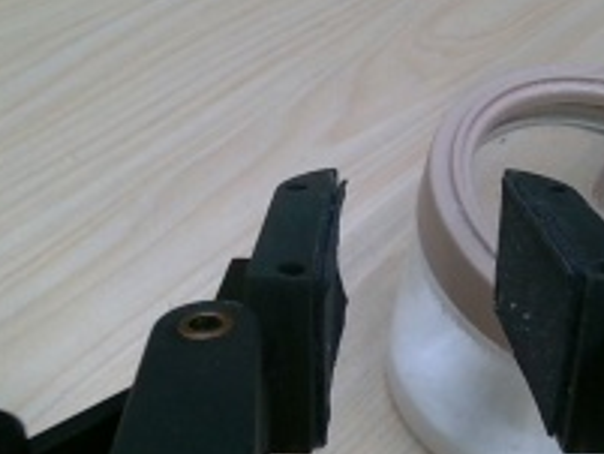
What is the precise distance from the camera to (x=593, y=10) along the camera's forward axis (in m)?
0.33

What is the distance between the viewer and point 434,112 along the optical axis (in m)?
0.28

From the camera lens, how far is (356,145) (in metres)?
0.27

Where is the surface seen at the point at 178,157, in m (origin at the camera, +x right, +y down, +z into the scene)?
(-0.047, -0.027, 0.263)

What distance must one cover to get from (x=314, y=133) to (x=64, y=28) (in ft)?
0.43

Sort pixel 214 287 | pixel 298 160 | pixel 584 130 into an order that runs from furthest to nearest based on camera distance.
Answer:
pixel 298 160
pixel 214 287
pixel 584 130

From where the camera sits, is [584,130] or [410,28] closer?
[584,130]

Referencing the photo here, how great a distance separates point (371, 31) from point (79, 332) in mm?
191

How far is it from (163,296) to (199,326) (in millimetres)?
152

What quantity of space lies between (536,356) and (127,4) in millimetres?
290

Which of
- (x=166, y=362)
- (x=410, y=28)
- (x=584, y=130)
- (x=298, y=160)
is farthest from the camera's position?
(x=410, y=28)

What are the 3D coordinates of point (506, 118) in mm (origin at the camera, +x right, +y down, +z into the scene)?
(49, -26, 152)

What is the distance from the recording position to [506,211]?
0.333 ft

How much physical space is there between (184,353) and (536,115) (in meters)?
0.12

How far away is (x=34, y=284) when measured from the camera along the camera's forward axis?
228mm

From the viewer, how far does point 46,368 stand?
0.21m

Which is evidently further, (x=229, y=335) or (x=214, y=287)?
(x=214, y=287)

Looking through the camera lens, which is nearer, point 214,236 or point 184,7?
point 214,236

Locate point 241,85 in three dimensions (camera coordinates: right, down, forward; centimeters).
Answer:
(-2.5, -6.2, 28.9)

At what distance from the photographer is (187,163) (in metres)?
0.26

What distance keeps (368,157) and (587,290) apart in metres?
0.19

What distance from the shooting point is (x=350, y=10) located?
1.061ft

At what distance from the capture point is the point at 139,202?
0.25 metres
